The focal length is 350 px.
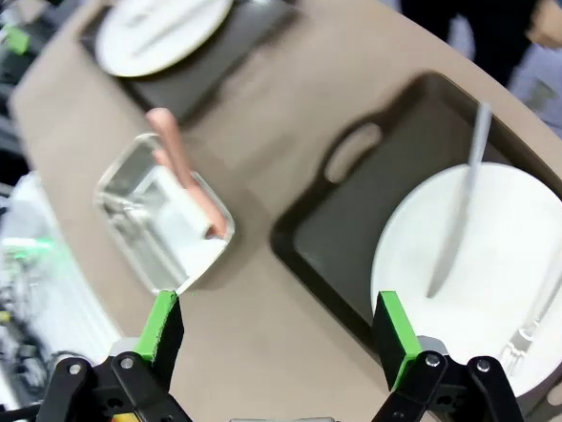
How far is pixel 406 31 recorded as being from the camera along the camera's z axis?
0.402 m

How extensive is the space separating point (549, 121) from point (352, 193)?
121.8 cm

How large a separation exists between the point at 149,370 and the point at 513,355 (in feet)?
1.190

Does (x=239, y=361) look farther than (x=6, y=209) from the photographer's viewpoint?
No

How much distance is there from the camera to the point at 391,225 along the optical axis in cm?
34.1

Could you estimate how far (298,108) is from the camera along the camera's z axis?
419 mm

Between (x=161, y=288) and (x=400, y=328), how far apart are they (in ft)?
1.034

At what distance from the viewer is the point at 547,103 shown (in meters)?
1.050

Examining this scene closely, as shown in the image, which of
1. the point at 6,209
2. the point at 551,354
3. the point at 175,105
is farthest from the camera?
the point at 6,209

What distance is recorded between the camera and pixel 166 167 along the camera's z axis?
1.273ft

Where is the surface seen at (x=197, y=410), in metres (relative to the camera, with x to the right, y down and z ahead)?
(-0.108, 0.253, 0.382)

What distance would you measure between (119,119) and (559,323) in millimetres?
655

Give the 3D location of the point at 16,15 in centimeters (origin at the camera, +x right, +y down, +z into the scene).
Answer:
(-129.9, -95.0, 113.1)

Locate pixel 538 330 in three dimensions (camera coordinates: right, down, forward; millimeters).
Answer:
(277, 130, 284)

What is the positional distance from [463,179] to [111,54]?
0.570 m

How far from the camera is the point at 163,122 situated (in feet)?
0.904

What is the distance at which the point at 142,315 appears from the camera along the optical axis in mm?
425

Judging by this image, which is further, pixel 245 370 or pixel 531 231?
pixel 245 370

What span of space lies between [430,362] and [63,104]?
692 millimetres

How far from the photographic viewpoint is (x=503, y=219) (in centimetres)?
32.0

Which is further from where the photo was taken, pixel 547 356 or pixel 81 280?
pixel 81 280

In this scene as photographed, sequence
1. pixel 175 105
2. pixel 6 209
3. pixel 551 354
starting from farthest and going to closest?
1. pixel 6 209
2. pixel 175 105
3. pixel 551 354

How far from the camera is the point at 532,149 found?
33.4 centimetres
